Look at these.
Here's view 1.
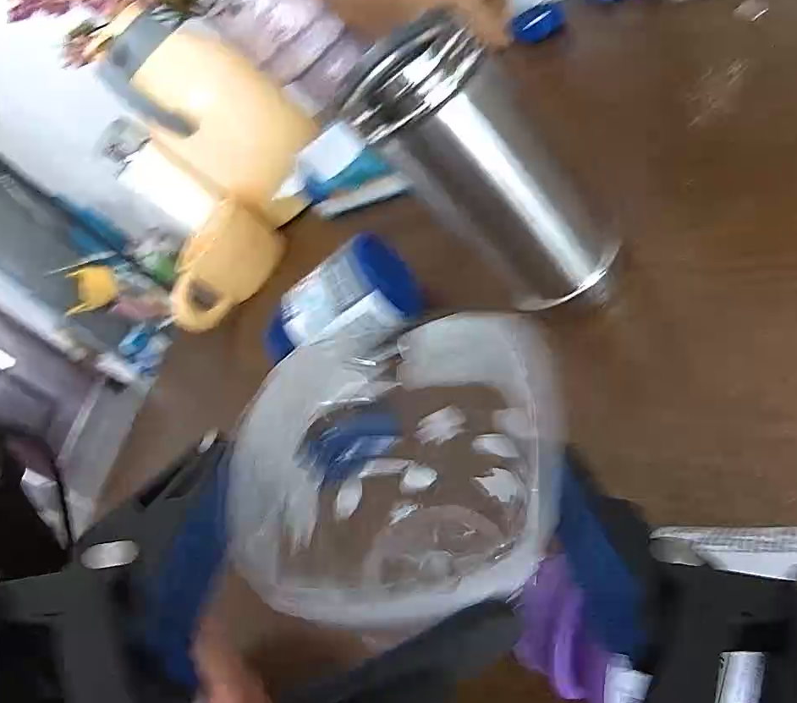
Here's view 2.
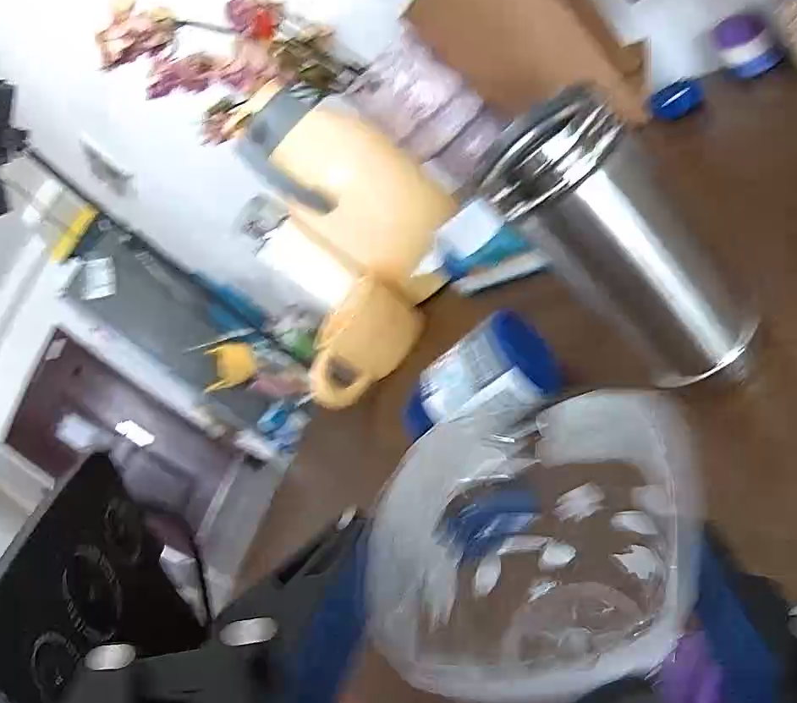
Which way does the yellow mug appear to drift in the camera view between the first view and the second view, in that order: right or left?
right
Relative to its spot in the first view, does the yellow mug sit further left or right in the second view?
right
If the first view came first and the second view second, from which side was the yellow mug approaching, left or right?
left
